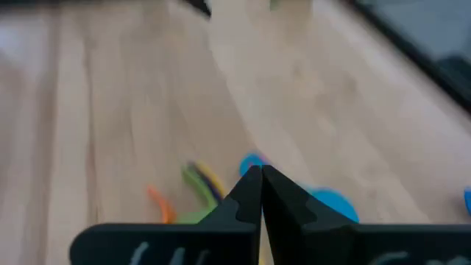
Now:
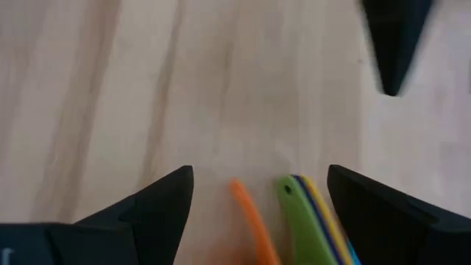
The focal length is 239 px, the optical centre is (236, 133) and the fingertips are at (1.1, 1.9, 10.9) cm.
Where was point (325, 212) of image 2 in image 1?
[213, 178]
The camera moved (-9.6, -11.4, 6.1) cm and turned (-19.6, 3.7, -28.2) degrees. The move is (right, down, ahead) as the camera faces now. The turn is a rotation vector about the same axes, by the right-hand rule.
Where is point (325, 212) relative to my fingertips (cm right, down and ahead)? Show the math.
In image 1: (213, 178)
Lens distortion: small
Corrected for the turn = (213, 178) rotated by (19.6, -3.7, 28.2) degrees = (199, 78)
Disparity in y = 78 - 212 = -134 px
Pixels from centre = 78 - 133 = -55 px
Depth = (focal length * move down - pixels from centre * move ahead) / disparity = (239 * (-11.4) - (-55) * 6.1) / (-134) = (-2724.6 - (-335.5)) / (-134) = -2389.1 / (-134) = 17.8 cm
Right of the camera = (x - centre x) * depth / focal length = (325 - 236) * 17.8 / 239 = 6.6 cm
Down from the camera = (y - centre y) * depth / focal length = (212 - 133) * 17.8 / 239 = 5.9 cm
Offset = (right, down, depth) - fingertips = (6.6, 5.9, 17.8) - (1.1, 1.9, 10.9) = (5.5, 4.0, 6.9) cm
Would the fingertips close on that exact spot? no
